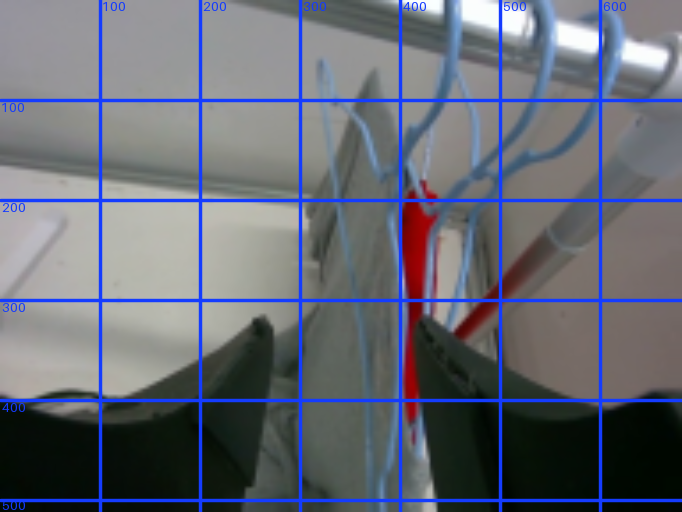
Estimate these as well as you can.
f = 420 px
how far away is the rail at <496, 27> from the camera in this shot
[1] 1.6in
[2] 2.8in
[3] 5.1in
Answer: [3] 5.1in
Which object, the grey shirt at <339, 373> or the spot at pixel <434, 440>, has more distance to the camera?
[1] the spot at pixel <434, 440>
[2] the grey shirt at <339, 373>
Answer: [2] the grey shirt at <339, 373>
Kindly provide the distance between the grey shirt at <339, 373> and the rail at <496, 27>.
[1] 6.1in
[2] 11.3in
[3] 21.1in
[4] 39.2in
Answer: [2] 11.3in
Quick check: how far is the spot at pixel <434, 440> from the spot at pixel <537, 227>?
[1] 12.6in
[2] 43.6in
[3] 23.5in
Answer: [3] 23.5in
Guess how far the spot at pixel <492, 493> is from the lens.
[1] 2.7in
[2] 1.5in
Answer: [1] 2.7in
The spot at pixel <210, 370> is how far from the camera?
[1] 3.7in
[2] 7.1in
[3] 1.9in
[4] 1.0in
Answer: [1] 3.7in
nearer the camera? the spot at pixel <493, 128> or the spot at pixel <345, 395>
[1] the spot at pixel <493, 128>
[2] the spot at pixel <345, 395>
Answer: [2] the spot at pixel <345, 395>
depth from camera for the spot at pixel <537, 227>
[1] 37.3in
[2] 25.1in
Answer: [2] 25.1in
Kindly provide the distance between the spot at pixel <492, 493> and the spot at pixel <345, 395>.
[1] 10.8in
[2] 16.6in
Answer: [1] 10.8in
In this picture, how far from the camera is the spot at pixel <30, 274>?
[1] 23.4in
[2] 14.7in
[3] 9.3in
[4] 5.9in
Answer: [1] 23.4in
